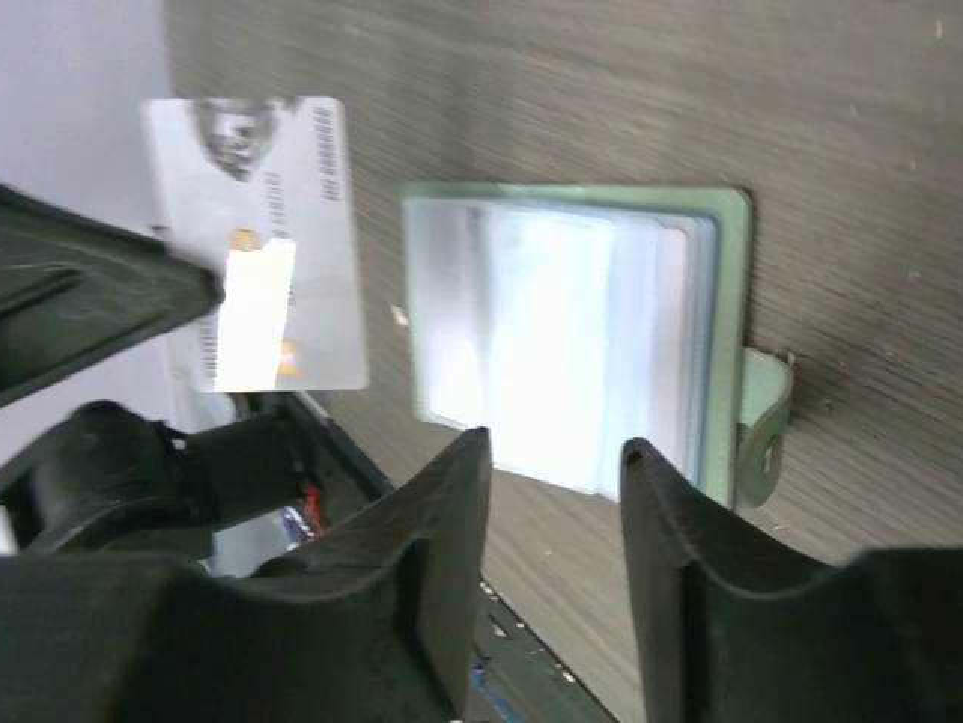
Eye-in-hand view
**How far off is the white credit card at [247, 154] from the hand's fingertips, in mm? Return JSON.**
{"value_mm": 117}

